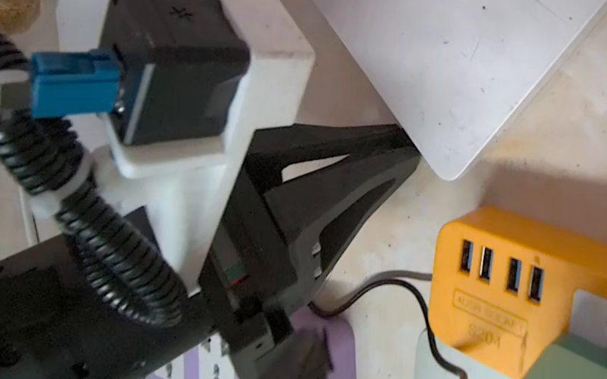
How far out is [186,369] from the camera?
369 mm

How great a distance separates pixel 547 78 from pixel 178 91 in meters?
0.136

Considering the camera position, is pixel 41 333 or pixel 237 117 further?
pixel 41 333

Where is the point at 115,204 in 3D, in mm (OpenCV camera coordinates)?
(-52, 2, 179)

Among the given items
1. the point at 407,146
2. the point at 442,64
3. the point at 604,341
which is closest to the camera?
the point at 604,341

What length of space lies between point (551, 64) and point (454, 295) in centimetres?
9.8

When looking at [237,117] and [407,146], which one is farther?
[407,146]

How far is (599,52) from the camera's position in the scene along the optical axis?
0.178 m

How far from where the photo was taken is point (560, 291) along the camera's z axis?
17.8 cm

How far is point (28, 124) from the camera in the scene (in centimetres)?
15.0

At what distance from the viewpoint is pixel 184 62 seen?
0.139 meters

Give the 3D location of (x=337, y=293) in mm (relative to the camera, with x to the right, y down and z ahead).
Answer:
(22, 53, 310)

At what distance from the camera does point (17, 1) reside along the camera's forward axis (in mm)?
480

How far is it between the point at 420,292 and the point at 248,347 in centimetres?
10.2

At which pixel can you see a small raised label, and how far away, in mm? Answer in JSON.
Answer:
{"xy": [488, 315], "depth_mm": 203}

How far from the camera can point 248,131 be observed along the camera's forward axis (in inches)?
6.43

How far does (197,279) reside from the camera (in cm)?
20.6

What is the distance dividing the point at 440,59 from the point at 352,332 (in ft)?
0.504
